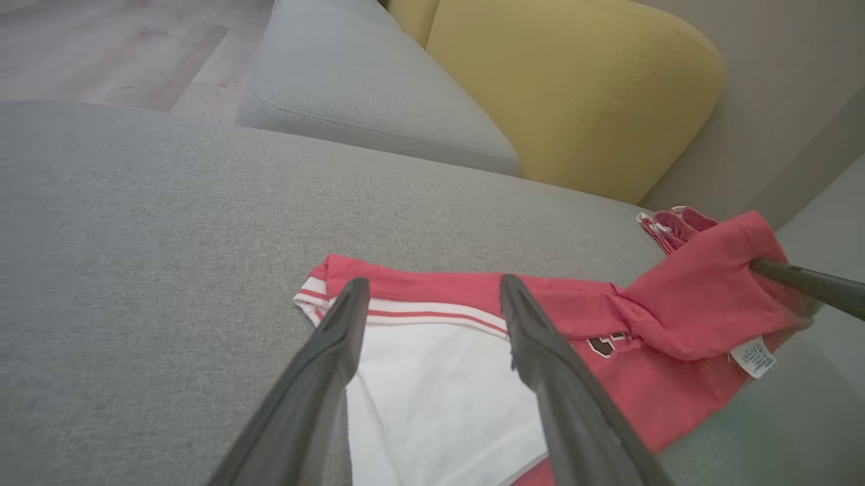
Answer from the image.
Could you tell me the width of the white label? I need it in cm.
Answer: 2.5
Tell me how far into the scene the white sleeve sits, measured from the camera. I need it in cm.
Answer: 18.4
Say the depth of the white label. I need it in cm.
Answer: 25.6
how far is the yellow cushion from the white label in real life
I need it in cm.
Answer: 60.3
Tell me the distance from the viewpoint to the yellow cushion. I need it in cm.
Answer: 67.3
